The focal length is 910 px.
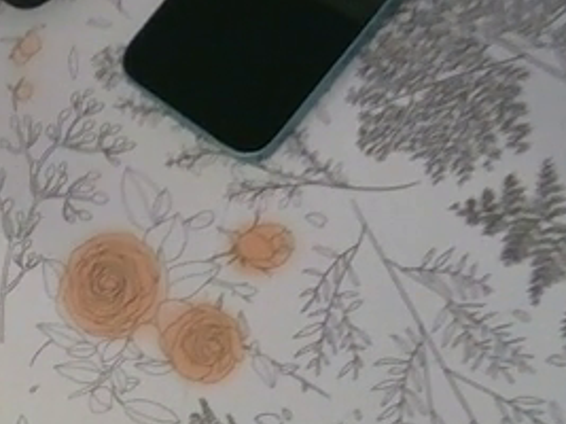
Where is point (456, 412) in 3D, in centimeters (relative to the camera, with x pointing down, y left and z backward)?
(6.3, -5.2, -30.5)

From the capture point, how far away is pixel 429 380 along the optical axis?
1.011 feet

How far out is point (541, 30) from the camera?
33.7 cm

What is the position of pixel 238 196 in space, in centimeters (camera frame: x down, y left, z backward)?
(-0.6, 1.7, -33.3)

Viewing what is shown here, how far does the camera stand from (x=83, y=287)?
32.9 cm

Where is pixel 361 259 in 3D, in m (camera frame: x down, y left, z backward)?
(0.016, -0.024, -0.322)

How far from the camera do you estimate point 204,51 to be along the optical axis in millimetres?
342

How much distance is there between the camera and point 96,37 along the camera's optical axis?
35.8cm

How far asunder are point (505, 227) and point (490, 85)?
0.05m

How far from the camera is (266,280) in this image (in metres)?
0.32

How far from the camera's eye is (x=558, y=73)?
332 mm

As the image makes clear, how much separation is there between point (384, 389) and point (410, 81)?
107mm

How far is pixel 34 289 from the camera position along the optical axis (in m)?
0.33

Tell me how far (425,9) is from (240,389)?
14.9 centimetres

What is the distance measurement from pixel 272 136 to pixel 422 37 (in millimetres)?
63

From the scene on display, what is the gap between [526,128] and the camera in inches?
12.90

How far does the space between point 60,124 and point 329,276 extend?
0.12 meters

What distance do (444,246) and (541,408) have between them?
0.189ft
